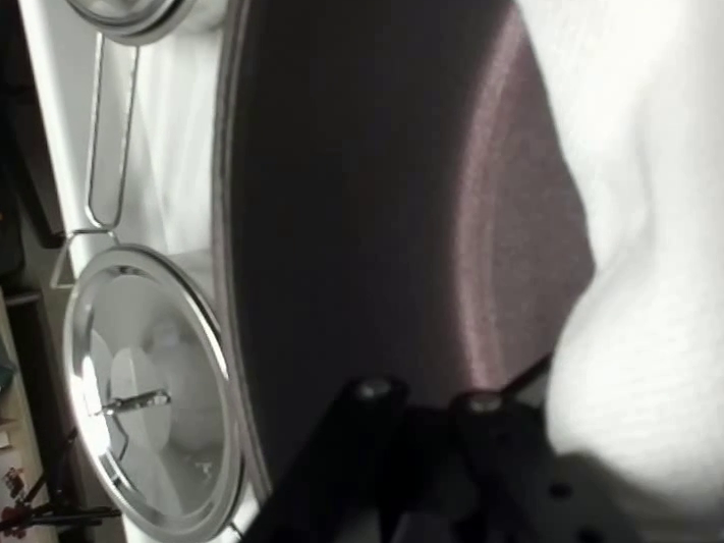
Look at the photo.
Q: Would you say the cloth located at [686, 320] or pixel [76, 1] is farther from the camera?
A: Pixel [76, 1]
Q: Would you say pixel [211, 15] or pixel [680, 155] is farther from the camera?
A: Pixel [211, 15]
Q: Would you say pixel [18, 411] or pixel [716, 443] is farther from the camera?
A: Pixel [18, 411]
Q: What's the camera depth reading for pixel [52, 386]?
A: ~2265 mm
